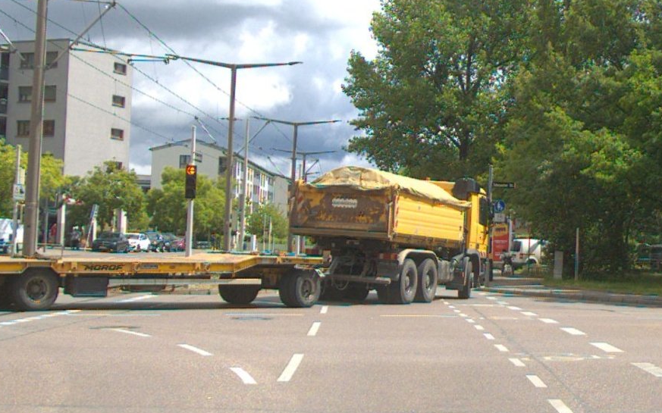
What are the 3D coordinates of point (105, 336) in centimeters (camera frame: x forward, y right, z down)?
(1786, -316, 177)

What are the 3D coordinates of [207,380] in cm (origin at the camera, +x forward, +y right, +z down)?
(1249, -123, 166)

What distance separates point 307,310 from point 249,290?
244cm

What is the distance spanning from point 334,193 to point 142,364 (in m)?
14.9

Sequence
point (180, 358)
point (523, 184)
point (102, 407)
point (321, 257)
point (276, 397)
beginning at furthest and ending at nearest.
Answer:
point (523, 184) → point (321, 257) → point (180, 358) → point (276, 397) → point (102, 407)

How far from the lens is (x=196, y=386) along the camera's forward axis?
466 inches

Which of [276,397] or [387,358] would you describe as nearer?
[276,397]

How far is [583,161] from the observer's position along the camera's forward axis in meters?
42.5

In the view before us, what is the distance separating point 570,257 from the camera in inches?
1860

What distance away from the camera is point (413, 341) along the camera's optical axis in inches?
688

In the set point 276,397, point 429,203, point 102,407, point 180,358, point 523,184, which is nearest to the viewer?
point 102,407

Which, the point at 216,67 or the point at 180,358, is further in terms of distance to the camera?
the point at 216,67

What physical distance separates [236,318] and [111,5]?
1213 centimetres

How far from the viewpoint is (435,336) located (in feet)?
60.6

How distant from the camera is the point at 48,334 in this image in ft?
60.5

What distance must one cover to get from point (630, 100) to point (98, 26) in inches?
781

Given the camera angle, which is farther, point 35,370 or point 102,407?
point 35,370

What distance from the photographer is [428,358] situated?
14801mm

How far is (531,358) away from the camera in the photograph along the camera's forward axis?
49.4ft

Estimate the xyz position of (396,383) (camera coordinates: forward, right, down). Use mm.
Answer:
(12329, 663, 1694)

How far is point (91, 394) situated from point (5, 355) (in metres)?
4.20

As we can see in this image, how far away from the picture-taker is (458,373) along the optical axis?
1352cm

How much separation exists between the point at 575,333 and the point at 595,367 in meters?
5.27
